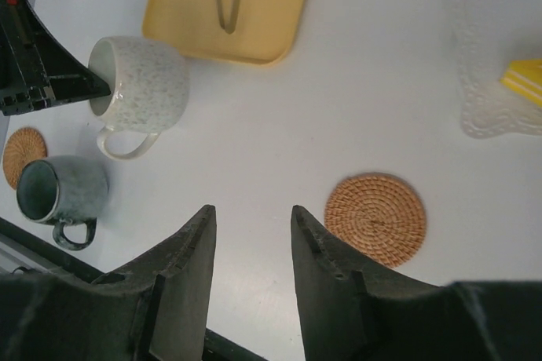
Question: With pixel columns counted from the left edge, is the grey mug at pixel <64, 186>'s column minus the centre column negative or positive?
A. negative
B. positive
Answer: A

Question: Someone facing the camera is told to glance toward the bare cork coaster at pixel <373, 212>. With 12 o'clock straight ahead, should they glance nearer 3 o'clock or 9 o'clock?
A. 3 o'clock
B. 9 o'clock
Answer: B

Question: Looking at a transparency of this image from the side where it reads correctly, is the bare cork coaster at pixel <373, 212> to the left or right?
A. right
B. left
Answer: A

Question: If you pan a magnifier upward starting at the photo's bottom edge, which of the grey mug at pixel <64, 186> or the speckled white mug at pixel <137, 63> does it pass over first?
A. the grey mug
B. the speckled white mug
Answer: A

